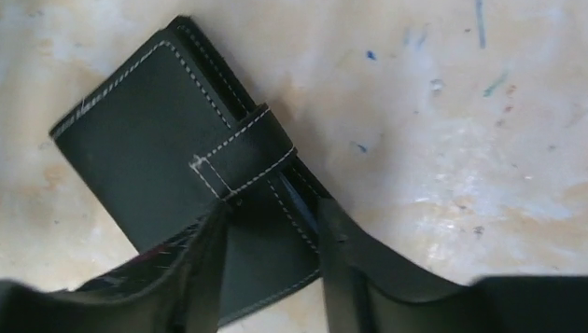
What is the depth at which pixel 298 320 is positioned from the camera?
0.17 m

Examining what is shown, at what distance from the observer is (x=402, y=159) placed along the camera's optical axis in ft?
0.50

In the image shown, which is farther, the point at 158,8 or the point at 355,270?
the point at 158,8

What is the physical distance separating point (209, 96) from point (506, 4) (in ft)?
0.35

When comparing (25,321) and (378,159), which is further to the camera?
(378,159)

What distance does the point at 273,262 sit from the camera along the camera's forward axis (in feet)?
0.50

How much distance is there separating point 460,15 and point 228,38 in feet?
0.28

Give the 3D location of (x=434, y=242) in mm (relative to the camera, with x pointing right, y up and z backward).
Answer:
(54, -29, -156)

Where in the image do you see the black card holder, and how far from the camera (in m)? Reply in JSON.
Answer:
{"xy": [142, 139], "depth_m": 0.156}

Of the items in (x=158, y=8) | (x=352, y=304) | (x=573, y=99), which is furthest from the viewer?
(x=158, y=8)

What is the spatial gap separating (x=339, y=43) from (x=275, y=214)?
0.07 meters

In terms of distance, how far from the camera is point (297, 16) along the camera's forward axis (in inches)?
5.83

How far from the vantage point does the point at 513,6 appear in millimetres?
134

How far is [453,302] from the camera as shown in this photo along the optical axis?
0.04 metres

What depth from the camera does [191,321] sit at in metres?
0.08

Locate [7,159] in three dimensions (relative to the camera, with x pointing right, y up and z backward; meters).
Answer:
(-0.135, 0.004, -0.186)

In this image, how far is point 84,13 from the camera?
6.44 inches

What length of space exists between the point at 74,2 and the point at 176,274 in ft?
0.46
